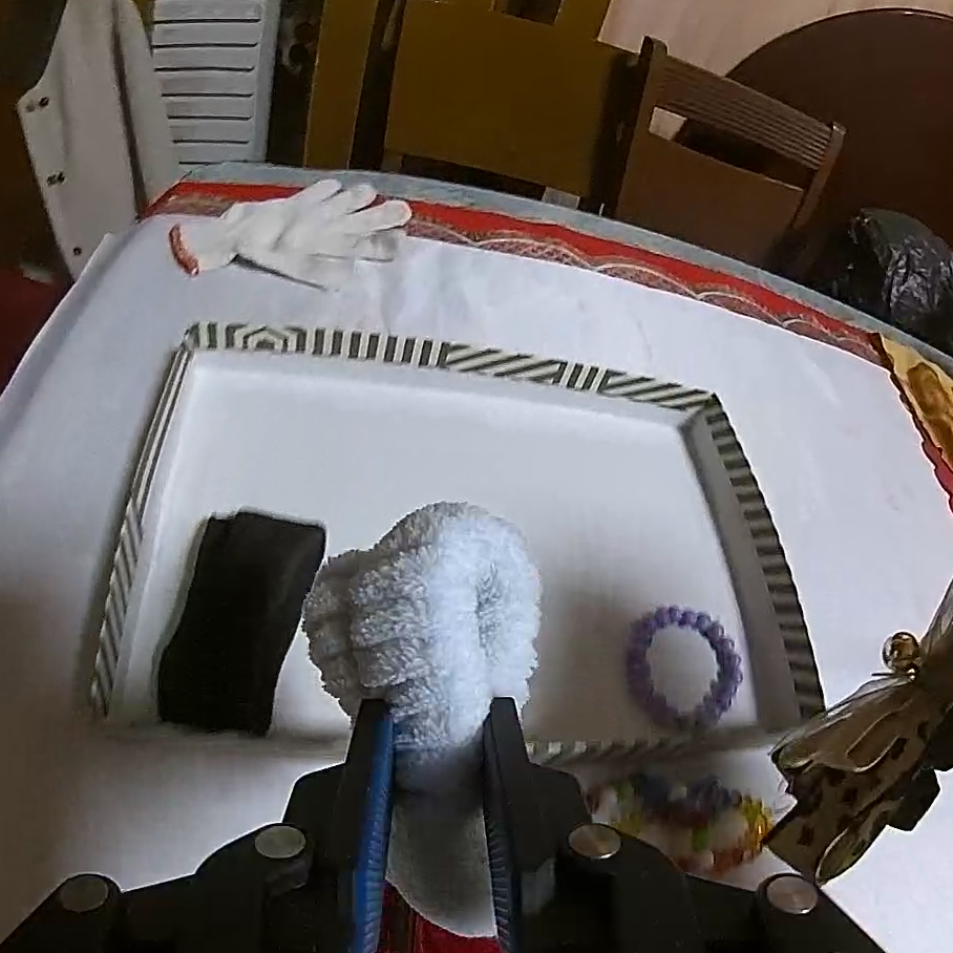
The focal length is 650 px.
How much jaw opening does the black pouch at x=256, y=565 require, in centimetres? Approximately 4.6 cm.
Is the striped tray at x=309, y=423 nearer to the camera than the black pouch at x=256, y=565, or the other way round? The black pouch.
Tell me how far into the scene the white fluffy scrunchie at x=425, y=622 sits, measured from the camera. Report lengths in centimetres. Approximately 11.2 cm.
